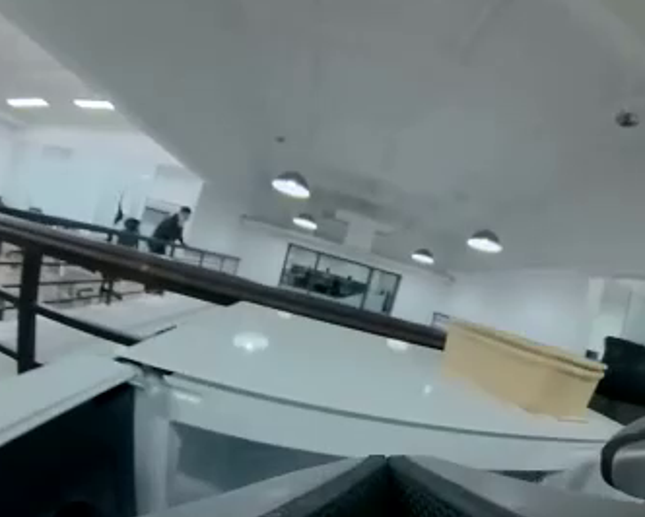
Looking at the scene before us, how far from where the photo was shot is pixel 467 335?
11.20 inches

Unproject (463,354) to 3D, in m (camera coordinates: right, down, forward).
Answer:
(0.151, 0.102, 0.281)

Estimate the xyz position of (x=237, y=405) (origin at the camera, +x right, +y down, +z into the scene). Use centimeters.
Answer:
(-4.3, 6.9, 13.0)

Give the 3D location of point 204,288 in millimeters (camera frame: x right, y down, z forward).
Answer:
(-272, 64, 671)

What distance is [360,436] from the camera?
5.26 inches

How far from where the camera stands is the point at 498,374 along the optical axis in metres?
0.229

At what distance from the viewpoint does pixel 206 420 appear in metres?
0.129

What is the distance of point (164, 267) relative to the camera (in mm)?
691

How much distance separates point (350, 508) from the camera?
7.1 centimetres

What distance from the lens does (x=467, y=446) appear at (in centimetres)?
12.7

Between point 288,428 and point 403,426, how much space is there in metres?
0.060

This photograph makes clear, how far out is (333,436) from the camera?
0.441 ft

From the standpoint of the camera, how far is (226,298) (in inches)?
26.31
